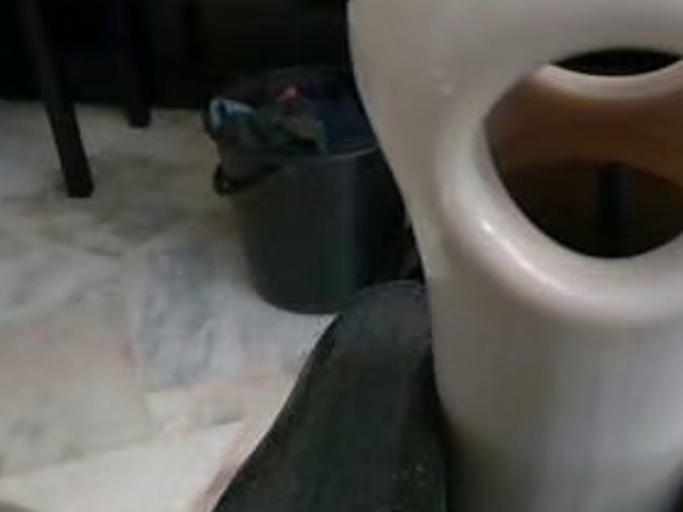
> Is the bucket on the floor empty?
No, there are things inside it.
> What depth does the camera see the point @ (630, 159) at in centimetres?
6.4 centimeters
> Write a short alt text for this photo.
A glossy white object with a rounded opening stands close to the camera, with a dark bucket on a marble-look floor behind it.
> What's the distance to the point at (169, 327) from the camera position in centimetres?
128.8 centimeters
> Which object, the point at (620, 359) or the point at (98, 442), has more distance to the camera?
the point at (98, 442)
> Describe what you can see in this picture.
A shiny white curved object with a rounded hole fills the right side, next to a dark flat shape and a dark bucket holding assorted items, on a pale patterned floor with dark legs of furniture at the upper left.
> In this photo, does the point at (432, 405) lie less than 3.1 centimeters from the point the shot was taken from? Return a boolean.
false
